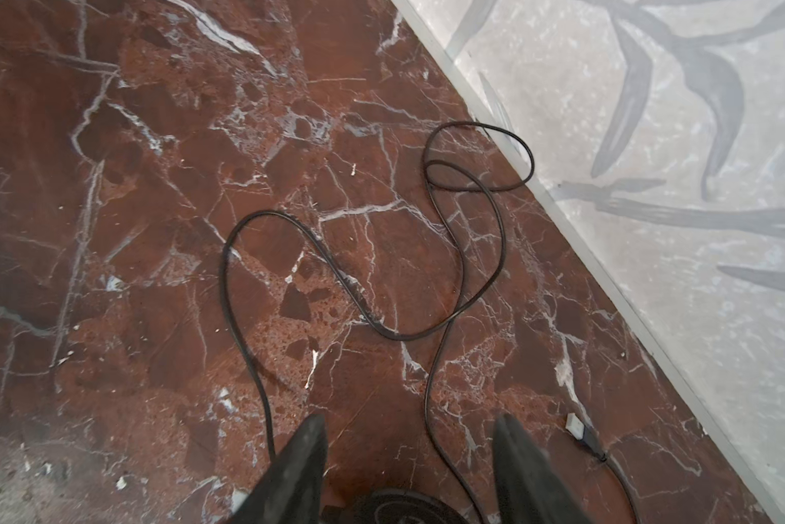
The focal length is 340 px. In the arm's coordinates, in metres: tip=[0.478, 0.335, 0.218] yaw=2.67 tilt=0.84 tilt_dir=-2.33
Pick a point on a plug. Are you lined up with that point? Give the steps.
Plug: pixel (578, 428)
Where the gripper would land if lowered vertically: (328, 383)
Offset right in the image ≈ 0.235 m
Offset up in the image ≈ -0.044 m
Image right, in the arm's axes = (cos(yaw), sin(yaw)) = (cos(2.67), sin(2.67)) = (-0.891, 0.454)
Image up, in the arm's axes = (-sin(yaw), cos(yaw)) = (-0.454, -0.891)
Move = offset right · image right + offset up · image up = 0.235 · (-0.891, 0.454) + (-0.044) · (-0.454, -0.891) = (-0.189, 0.146) m
Goal = tip + move = (0.478, 0.335) + (-0.189, 0.146) = (0.289, 0.481) m
Length of the move = √((-0.189)² + 0.146²) = 0.239 m
Lined up (within 0.02 m)? 0.239 ≥ 0.02, so no
